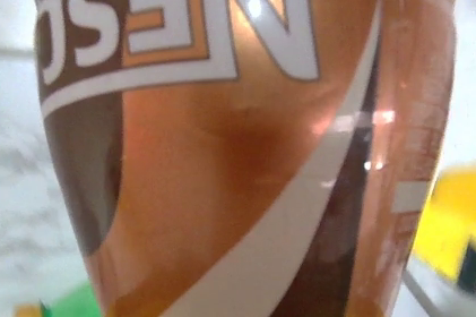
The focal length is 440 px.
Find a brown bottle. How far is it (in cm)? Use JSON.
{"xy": [245, 154], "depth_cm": 5.3}
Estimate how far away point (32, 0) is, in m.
0.48
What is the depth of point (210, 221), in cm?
5.4
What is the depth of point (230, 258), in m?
0.06
